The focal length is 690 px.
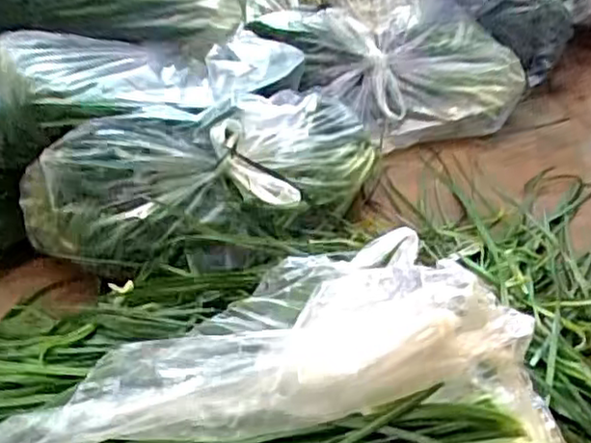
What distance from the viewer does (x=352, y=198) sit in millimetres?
867

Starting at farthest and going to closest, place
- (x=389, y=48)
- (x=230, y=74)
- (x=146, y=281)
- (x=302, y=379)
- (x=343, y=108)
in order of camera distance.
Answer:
(x=389, y=48)
(x=343, y=108)
(x=230, y=74)
(x=146, y=281)
(x=302, y=379)

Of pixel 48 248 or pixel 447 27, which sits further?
pixel 447 27

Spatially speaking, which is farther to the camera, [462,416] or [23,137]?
[23,137]

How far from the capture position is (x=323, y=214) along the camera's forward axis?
32.85 inches

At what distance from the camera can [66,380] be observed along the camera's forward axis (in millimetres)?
573

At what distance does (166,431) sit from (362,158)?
51.2 centimetres

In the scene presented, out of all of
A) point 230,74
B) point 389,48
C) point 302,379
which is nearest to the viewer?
point 302,379

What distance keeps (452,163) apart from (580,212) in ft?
0.669

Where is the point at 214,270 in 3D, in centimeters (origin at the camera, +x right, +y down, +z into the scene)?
(-8.6, 5.3, 74.0)

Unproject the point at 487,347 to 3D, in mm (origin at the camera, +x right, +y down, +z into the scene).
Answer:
(137, 90, 480)

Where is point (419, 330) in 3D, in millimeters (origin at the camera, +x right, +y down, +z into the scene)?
(89, 78, 483)

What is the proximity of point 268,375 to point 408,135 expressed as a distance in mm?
628

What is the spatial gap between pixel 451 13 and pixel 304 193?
509 millimetres

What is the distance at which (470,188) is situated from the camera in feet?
3.228

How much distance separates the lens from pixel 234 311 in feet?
1.831

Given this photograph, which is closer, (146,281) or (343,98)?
(146,281)

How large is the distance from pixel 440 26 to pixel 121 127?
1.973 ft

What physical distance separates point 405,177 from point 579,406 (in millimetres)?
488

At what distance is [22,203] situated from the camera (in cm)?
76.1

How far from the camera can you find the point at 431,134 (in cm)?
106.1

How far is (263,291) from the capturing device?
539mm

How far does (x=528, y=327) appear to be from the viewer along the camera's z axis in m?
0.482
